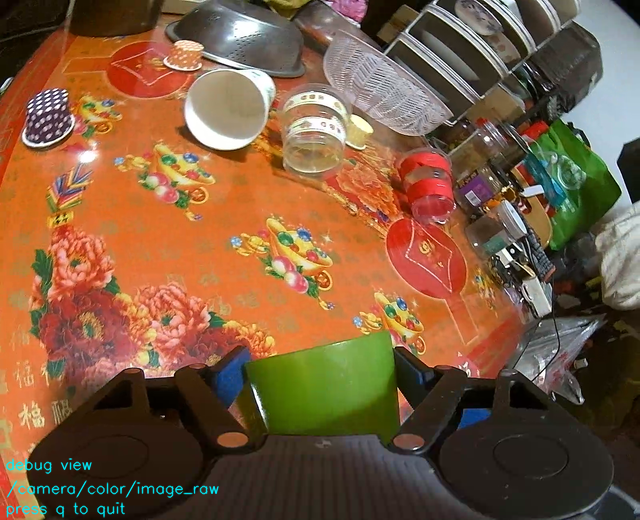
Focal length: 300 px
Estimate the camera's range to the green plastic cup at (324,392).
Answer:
10.9 cm
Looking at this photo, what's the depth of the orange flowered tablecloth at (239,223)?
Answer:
20.8 cm
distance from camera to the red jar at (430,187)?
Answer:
31.2 cm
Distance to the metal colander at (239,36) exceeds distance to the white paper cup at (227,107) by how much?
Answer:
9.7 cm
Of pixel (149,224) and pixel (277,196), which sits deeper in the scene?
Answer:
Pixel (277,196)
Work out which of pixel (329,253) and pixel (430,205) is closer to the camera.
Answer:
Pixel (329,253)
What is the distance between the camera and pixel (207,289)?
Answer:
17.3 cm
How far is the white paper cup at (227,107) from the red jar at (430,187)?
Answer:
23.2 cm
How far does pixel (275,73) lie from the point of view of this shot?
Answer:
35.4 cm
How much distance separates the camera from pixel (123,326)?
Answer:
13.4 cm
